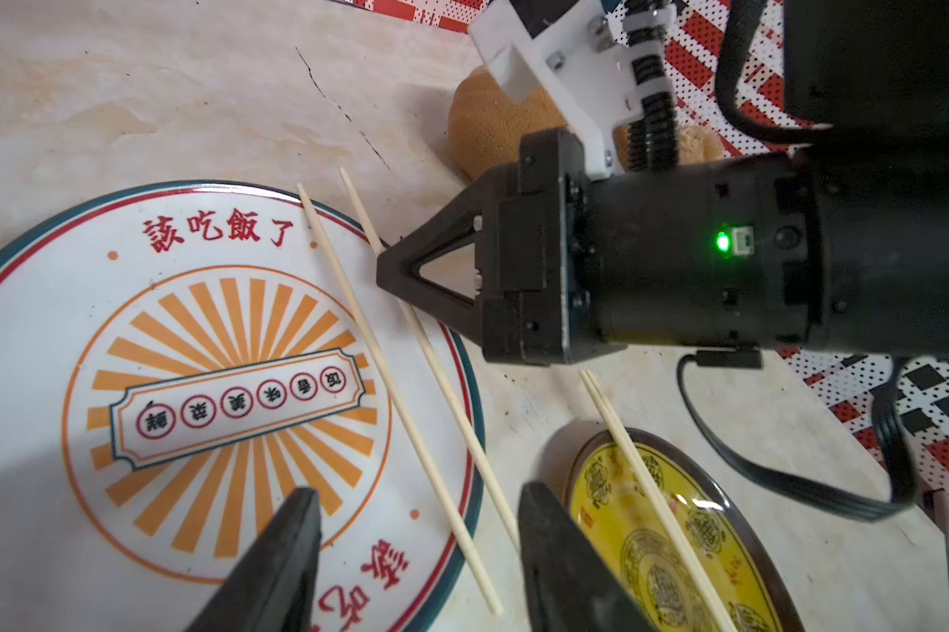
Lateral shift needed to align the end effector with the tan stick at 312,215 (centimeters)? Left: 5.7 centimeters
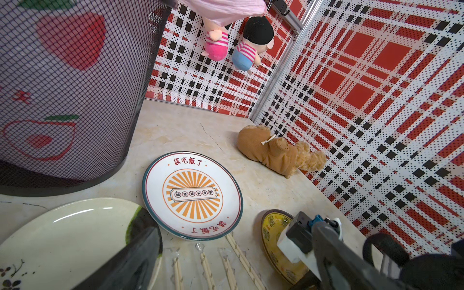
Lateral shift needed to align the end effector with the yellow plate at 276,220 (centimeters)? Right: 9.7 centimeters
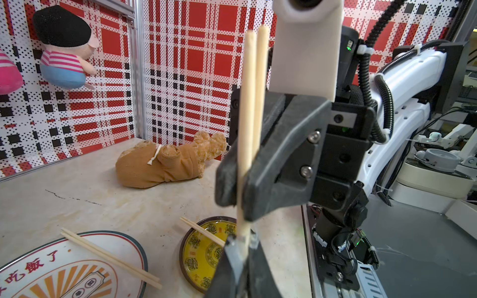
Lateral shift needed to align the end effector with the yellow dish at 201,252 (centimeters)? Left: 7.4 centimeters
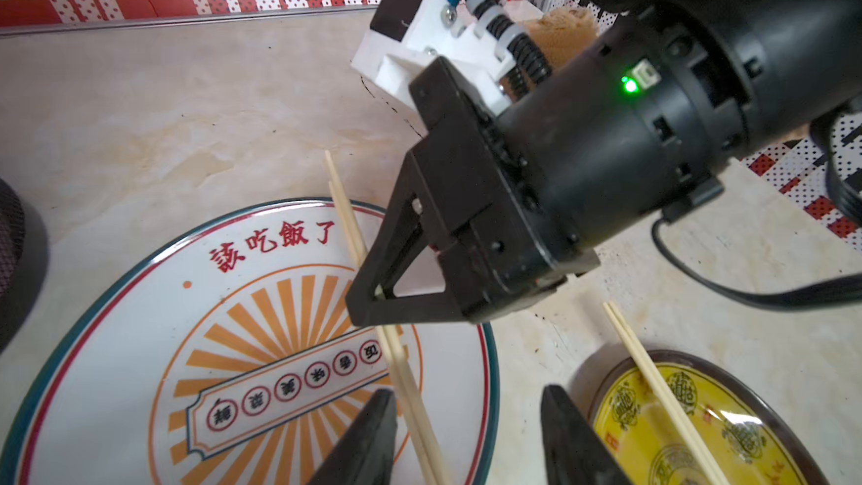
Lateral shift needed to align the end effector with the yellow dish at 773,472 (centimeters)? Right: 17.9 centimeters
